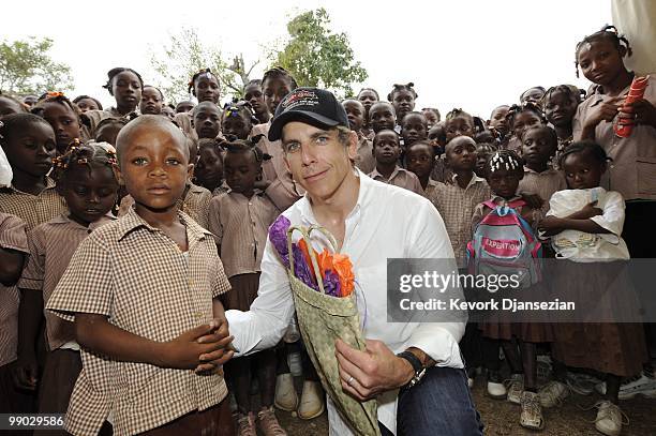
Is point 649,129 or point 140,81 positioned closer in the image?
point 649,129

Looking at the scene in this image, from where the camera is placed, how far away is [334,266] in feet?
4.10

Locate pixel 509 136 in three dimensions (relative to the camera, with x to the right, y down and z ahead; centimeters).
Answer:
(221, -99, 500)

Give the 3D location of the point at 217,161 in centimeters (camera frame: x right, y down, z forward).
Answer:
(-100, -51, 370)

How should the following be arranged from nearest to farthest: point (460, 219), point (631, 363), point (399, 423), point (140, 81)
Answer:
point (399, 423) → point (631, 363) → point (460, 219) → point (140, 81)

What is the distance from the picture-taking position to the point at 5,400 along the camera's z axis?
2.17 metres

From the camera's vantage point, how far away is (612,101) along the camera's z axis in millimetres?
3105

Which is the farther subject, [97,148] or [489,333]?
[489,333]

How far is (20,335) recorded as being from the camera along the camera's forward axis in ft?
6.87

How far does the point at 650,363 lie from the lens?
10.9 ft

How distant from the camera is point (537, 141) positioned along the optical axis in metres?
3.57

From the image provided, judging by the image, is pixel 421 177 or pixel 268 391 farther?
pixel 421 177

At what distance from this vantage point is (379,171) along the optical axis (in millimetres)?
4082

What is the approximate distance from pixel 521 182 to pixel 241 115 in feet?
8.92

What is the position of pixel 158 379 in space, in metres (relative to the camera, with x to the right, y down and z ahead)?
(-0.64, 0.61, 1.54)

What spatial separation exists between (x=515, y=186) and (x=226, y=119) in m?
2.74

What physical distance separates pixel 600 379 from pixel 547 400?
1.70ft

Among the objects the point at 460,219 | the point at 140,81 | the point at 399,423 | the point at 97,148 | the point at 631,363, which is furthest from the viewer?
the point at 140,81

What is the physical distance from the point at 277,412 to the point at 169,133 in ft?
8.44

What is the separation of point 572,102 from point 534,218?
4.90 ft

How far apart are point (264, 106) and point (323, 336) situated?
4167 mm

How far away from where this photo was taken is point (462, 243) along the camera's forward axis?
3699 millimetres

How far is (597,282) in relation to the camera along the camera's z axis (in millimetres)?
2922
